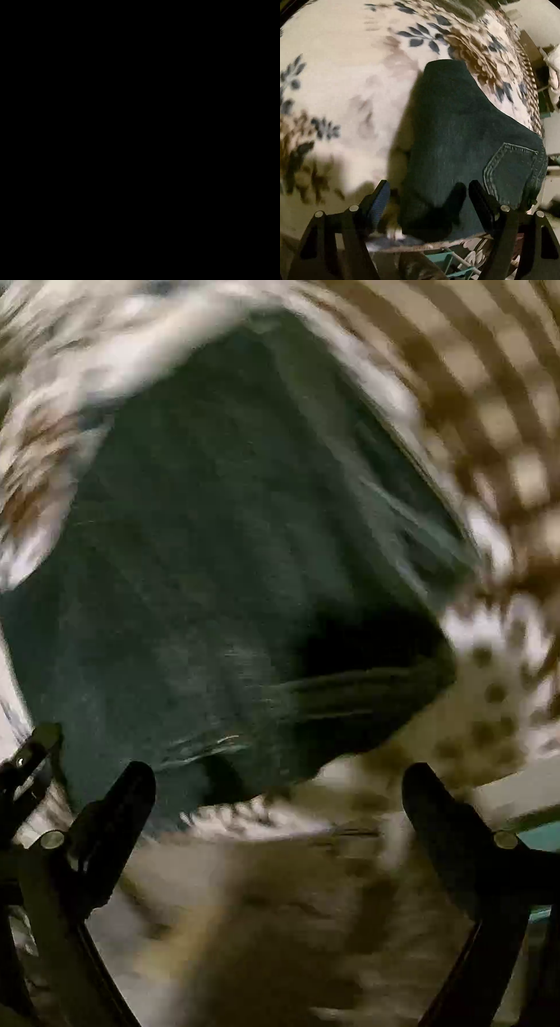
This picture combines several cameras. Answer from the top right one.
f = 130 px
the point at 513,58 range from camera (centimeters)	28.7
depth excess of the point at 503,51 over the point at 387,249 (centimeters)	13.1
range delta the point at 430,78 minus the point at 449,214 (centimeters)	3.3
camera depth of the floral blanket at 331,86 (centimeters)	10.6
camera range to the point at 480,45 (centimeters)	21.0
measured depth of the point at 443,256 (centimeters)	52.2
true distance the floral blanket at 331,86 to the point at 480,45 (centimeters)	28.5
